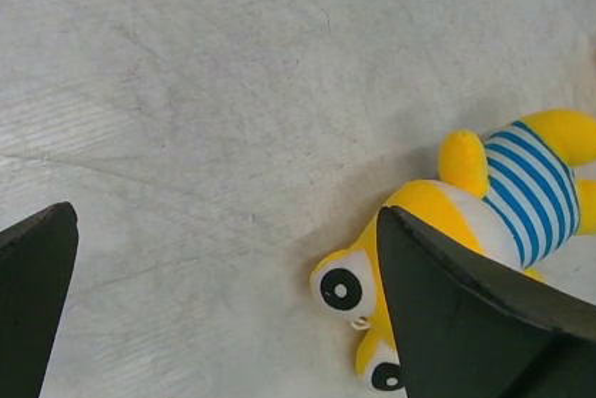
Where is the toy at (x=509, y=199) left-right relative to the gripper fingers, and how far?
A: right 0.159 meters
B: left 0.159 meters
A
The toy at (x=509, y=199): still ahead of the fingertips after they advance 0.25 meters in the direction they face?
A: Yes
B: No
B
